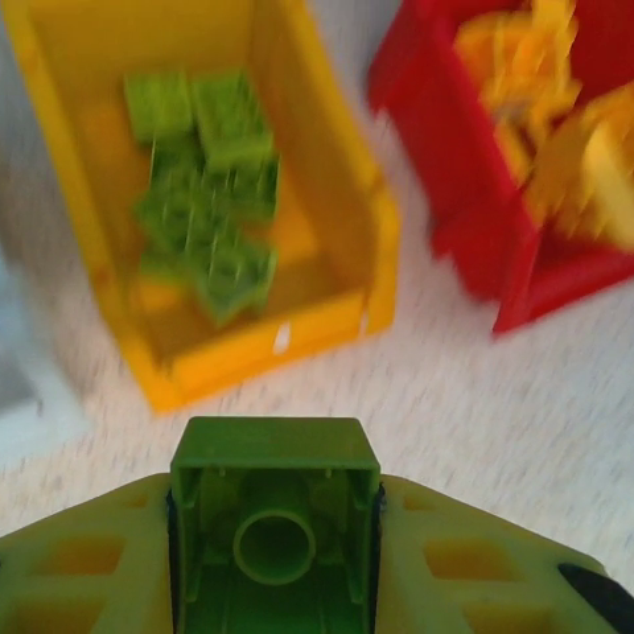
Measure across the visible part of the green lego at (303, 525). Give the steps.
Physical size ≈ 3.0 cm
Opposite edges: (169, 525), (379, 525)
Apparent size = 379 - 169 = 210 px
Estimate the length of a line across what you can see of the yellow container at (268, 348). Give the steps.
Physical size ≈ 11.8 cm
Opposite edges: (68, 212), (353, 114)
Apparent size = √((353 - 68)² + (212 - 114)²) = 301 px
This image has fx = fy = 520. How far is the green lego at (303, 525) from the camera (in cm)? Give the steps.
Distance from the camera = focal length · physical size / apparent size = 520 · 3.0 / 210 = 7.4 cm
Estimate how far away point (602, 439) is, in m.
0.284
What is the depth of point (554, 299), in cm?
25.0
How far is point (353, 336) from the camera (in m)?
0.241
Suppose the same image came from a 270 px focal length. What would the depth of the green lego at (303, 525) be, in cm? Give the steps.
Distance from the camera = focal length · physical size / apparent size = 270 · 3.0 / 210 = 3.9 cm
